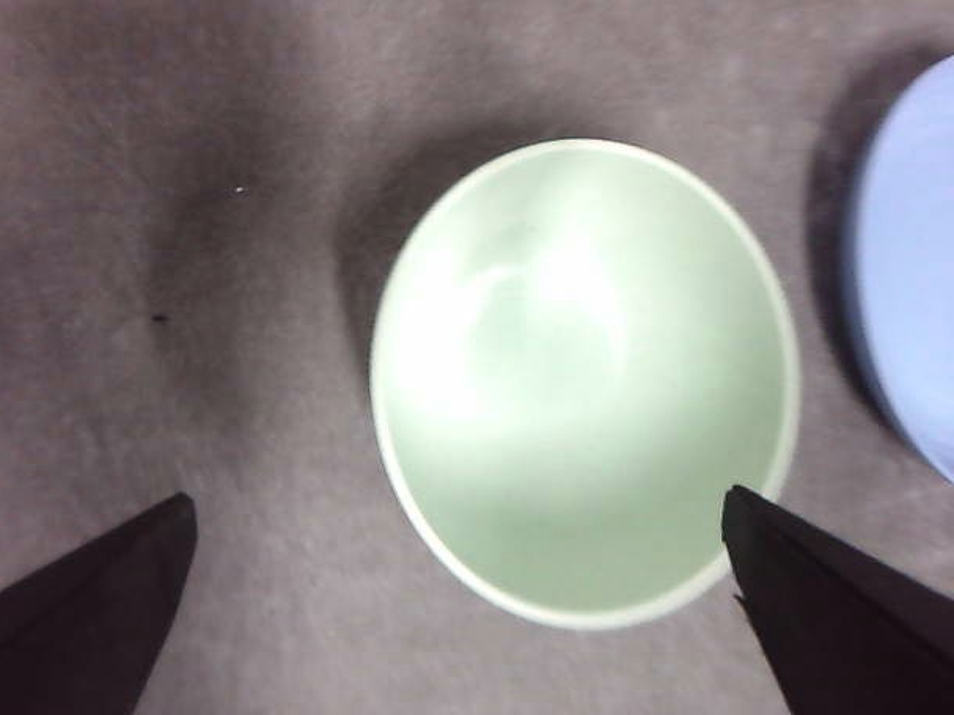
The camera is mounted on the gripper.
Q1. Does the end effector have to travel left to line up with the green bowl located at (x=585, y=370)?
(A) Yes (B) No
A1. (B)

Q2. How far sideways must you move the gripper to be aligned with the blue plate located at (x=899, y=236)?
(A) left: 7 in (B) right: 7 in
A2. (B)

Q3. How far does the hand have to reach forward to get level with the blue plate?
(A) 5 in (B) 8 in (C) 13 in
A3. (B)

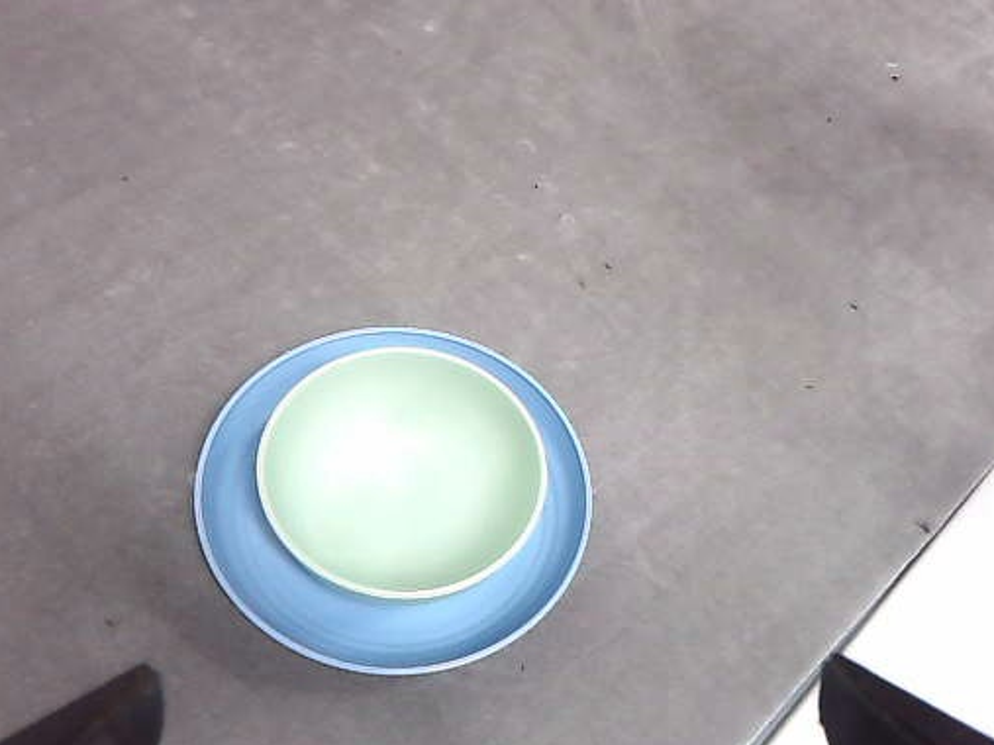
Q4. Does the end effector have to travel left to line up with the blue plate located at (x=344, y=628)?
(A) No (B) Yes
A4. (B)

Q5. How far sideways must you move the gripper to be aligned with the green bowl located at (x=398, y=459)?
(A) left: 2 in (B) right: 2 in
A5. (A)

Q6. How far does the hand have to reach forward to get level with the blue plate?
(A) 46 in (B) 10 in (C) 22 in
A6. (B)

